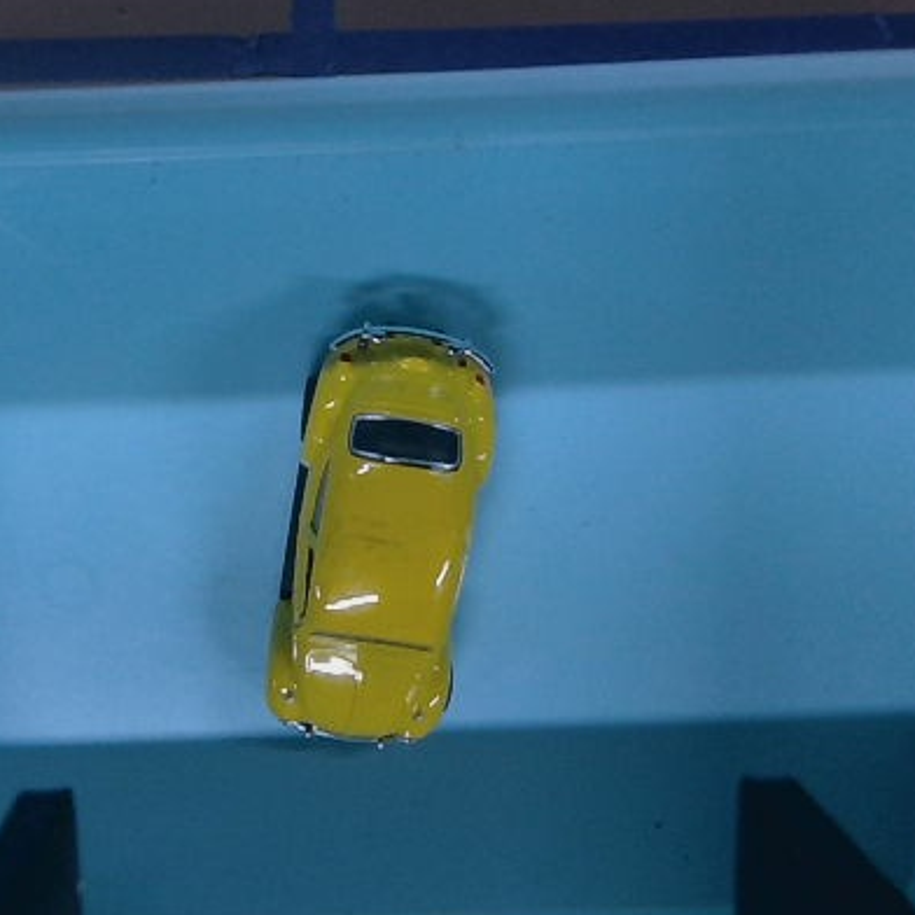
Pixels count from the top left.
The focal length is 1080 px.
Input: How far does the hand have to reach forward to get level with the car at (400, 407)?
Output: 9 centimetres or so.
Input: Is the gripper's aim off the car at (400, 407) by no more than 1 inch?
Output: No
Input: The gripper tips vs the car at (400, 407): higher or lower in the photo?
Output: The gripper tips are lower in the photo.
